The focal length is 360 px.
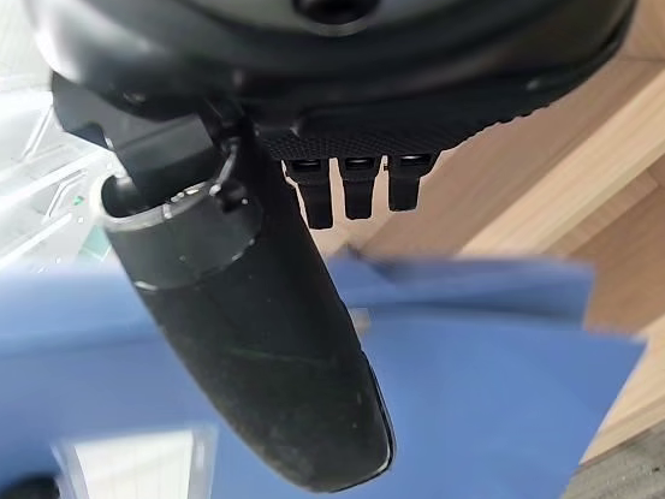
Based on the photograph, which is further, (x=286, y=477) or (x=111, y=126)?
(x=286, y=477)

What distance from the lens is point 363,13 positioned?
0.049 meters

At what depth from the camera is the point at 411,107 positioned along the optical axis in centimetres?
6.2

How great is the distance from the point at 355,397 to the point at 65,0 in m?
0.089

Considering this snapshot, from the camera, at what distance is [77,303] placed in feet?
0.362

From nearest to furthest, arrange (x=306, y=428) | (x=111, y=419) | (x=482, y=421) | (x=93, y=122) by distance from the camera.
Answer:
1. (x=93, y=122)
2. (x=306, y=428)
3. (x=111, y=419)
4. (x=482, y=421)

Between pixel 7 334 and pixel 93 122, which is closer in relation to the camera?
pixel 93 122

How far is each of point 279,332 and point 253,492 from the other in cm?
13.6

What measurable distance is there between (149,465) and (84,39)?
0.508 feet

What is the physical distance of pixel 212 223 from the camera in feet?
0.201

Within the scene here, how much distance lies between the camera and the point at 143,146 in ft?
0.194

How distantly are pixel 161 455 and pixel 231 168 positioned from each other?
0.445ft

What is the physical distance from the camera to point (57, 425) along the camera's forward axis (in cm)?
12.5

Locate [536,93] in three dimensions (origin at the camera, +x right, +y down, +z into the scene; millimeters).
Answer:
(34, -26, 62)

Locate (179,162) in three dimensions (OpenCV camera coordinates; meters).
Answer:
(-0.026, -0.015, 0.060)

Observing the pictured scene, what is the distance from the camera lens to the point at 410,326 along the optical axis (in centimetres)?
14.0

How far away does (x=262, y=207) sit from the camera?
2.53 inches

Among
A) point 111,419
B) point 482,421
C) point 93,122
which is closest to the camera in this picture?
point 93,122

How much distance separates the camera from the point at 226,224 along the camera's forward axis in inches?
2.43

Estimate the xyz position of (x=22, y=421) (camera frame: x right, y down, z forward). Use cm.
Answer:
(-10.7, 5.9, 12.1)

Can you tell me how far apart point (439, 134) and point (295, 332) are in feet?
0.159

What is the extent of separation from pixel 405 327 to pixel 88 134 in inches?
4.59
